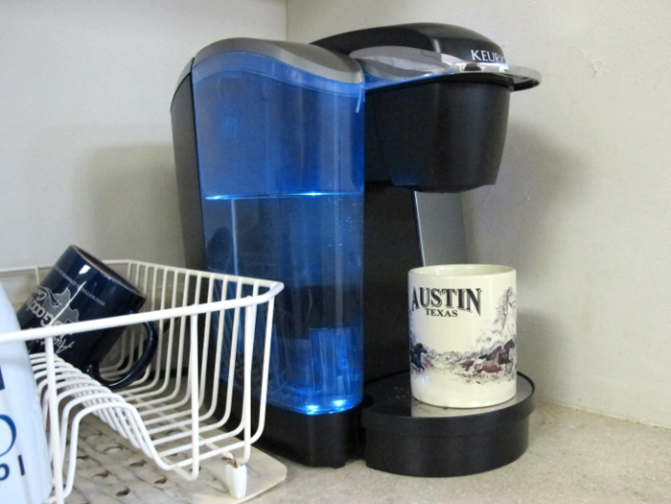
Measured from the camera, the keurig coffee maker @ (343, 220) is 61 centimeters away.
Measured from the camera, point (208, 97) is 65 centimeters away.
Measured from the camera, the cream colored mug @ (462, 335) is 60 centimeters away.
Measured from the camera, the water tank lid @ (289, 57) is 59 centimeters away.
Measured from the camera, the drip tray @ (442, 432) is 59 centimeters away.
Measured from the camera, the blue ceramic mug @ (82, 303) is 64 centimeters away.
